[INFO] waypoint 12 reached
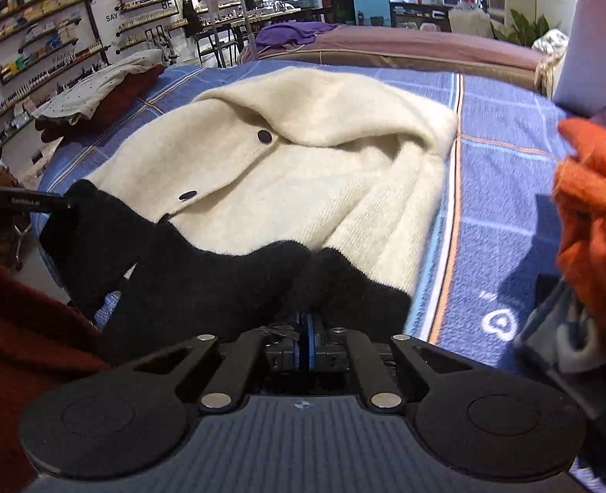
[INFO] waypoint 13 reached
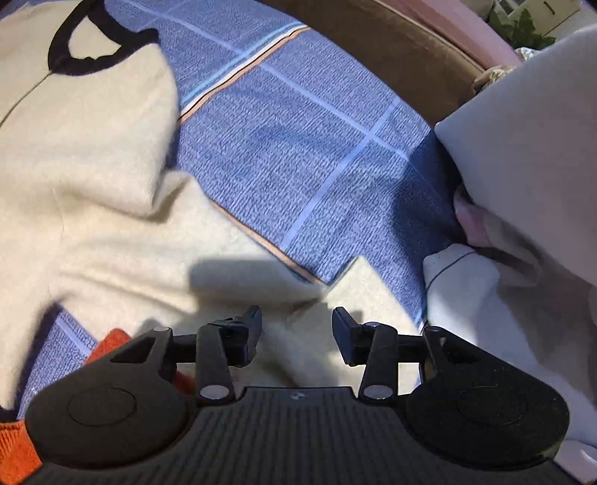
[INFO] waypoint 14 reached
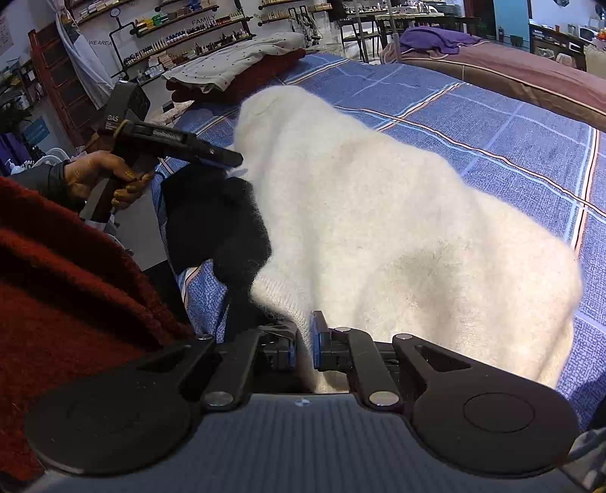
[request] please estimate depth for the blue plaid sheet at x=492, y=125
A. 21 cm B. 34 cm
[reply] B.
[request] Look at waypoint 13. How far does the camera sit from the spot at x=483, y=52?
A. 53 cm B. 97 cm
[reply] A.
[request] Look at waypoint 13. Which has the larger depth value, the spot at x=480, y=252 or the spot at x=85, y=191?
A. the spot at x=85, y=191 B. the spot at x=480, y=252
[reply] B.
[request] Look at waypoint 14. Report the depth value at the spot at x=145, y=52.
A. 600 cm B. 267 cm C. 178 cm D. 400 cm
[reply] C.
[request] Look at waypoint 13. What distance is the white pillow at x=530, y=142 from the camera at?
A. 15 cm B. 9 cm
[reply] A.
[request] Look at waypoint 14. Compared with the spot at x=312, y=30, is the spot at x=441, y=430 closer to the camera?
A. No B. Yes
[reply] B.
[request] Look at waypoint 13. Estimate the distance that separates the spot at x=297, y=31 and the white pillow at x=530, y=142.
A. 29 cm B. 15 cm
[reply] A.
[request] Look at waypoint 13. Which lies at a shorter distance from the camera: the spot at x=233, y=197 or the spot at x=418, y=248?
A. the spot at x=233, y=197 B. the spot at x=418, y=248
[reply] A.
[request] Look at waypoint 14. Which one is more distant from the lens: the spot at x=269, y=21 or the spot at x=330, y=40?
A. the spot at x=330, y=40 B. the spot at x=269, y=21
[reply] A.
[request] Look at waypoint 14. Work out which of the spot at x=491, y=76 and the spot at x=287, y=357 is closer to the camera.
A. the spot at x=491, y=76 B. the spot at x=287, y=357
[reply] B.
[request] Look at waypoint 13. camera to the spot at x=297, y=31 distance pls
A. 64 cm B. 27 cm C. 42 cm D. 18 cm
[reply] B.
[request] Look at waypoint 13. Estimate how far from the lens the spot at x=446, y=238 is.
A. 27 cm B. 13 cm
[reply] A.
